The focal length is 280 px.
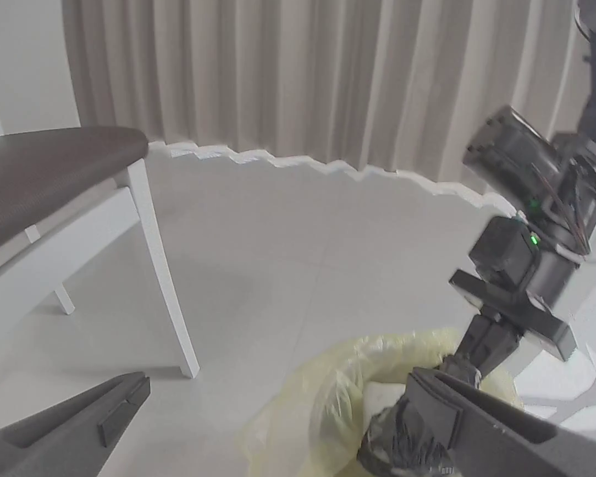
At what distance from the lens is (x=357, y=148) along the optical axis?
1396 mm

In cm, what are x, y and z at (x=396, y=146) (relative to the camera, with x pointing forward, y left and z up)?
(138.4, -50.0, 45.9)

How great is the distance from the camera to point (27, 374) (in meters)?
0.418

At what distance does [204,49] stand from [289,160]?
2.455ft

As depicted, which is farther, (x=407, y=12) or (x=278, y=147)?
(x=278, y=147)

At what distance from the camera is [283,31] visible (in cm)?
114.2

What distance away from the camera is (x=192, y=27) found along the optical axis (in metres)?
1.193

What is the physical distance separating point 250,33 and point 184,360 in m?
1.417

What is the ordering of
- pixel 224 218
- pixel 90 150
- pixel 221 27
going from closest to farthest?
1. pixel 90 150
2. pixel 224 218
3. pixel 221 27

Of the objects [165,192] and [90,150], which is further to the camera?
[165,192]

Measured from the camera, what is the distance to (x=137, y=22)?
1.226m

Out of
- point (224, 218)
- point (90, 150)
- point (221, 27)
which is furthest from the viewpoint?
point (221, 27)

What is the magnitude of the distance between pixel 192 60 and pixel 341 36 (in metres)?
0.762

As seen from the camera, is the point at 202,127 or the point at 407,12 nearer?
the point at 407,12

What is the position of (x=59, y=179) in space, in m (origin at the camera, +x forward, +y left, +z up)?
(0.201, 0.209, 0.052)

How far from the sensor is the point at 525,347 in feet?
1.962

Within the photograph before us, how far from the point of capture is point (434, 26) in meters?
1.029

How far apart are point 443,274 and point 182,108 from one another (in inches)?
62.20

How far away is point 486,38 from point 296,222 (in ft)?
3.775

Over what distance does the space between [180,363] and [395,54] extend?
1.413 meters

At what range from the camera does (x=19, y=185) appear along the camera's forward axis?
0.172 meters

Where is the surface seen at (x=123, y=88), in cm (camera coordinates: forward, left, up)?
(147.9, 107.6, 94.4)

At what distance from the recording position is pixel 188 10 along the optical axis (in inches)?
45.19
